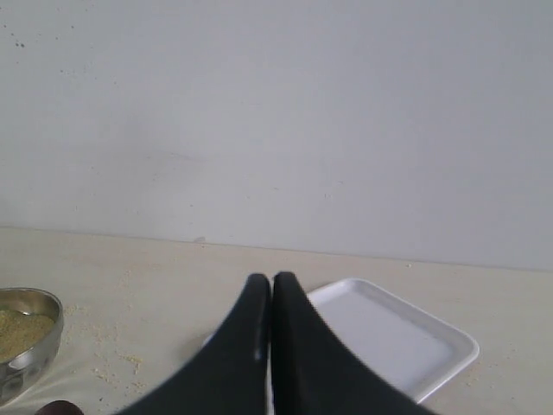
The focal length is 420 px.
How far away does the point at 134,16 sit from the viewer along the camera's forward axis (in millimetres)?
630

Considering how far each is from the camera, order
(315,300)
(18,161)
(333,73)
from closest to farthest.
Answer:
(315,300) → (333,73) → (18,161)

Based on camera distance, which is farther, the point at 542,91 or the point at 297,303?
the point at 542,91

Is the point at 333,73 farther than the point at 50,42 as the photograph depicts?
No

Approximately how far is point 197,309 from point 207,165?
0.787 feet

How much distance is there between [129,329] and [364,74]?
453 mm

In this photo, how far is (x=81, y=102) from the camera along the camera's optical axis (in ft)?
2.251

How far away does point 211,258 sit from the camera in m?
0.680

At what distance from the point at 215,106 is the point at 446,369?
0.463 meters

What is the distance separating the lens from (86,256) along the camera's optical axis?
68.1cm

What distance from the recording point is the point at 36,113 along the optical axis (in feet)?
2.306

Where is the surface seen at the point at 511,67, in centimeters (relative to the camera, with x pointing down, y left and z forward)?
(-16.4, -31.8, 57.7)

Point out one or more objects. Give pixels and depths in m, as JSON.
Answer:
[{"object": "steel bowl", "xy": [34, 347], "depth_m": 0.370}, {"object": "tray", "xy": [389, 332], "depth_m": 0.510}]

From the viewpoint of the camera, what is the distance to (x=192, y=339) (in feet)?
1.598

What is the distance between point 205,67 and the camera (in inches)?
25.10

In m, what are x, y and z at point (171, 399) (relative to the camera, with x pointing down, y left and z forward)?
(0.030, 0.015, 0.062)

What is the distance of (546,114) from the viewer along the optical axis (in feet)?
1.933

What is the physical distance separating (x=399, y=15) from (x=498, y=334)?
42.2 cm
